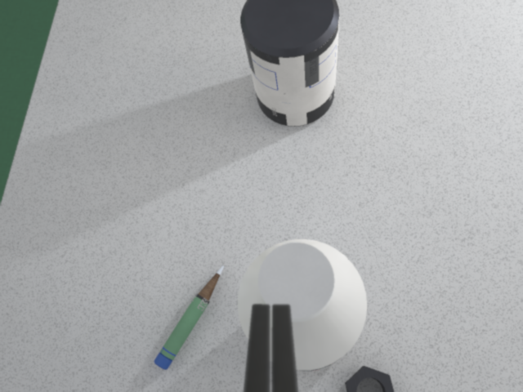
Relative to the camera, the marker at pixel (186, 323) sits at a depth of 0.371 m.
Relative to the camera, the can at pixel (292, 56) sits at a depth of 0.337 m.
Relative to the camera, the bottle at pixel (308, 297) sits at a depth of 0.181 m.
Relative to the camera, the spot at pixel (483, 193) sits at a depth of 0.394 m.
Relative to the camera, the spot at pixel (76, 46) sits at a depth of 0.500 m.
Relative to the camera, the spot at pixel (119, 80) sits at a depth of 0.477 m.
